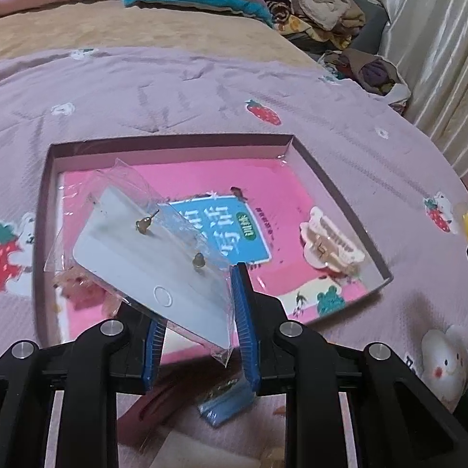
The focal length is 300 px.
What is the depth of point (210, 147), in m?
0.347
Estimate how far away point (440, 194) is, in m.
0.409
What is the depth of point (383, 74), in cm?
128.7
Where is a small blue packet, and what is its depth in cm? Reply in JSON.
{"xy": [227, 401], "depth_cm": 16.0}
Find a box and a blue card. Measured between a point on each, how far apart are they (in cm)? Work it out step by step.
Box: pixel (344, 204), depth: about 30.3 cm
Blue card: pixel (229, 233), depth: about 28.5 cm
Gap across the image: about 13.6 cm
Depth gap = 30.3 - 28.5 = 1.8 cm
Straight-line distance = sqrt(gap across the image^2 + depth gap^2) = sqrt(13.6^2 + 1.8^2) = 13.7 cm
